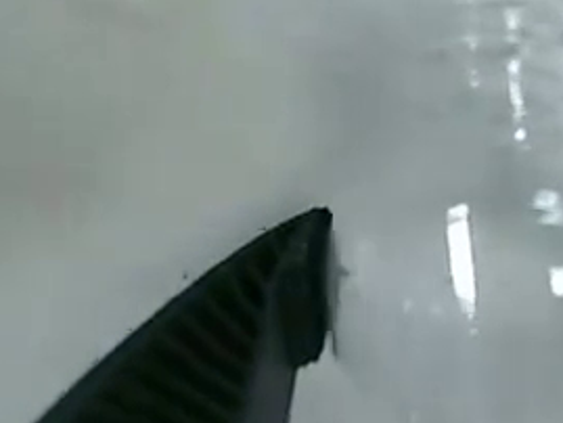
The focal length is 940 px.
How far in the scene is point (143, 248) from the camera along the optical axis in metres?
0.137

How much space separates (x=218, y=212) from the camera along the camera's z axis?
13.3 cm

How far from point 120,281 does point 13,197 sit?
0.061 feet

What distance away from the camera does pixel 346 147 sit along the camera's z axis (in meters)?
0.126

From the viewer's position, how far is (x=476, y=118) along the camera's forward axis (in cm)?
12.2

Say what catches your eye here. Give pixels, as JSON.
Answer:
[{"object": "clear plastic uncapped bottle", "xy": [505, 359]}]

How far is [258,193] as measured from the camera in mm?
131

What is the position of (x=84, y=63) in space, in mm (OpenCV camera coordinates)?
(-25, -19, 127)

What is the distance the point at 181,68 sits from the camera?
0.125 m

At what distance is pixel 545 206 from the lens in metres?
0.123

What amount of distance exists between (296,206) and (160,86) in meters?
0.024

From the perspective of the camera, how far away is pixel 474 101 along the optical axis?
4.76 inches

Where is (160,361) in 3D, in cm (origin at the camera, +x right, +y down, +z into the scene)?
(-1.3, 1.6, 10.7)
